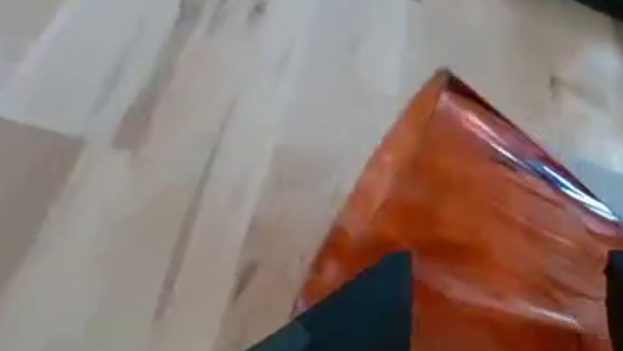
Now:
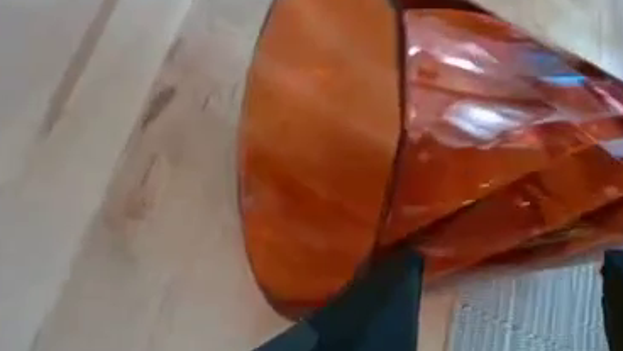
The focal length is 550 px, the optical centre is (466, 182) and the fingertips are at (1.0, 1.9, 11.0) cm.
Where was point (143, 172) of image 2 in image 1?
[238, 334]
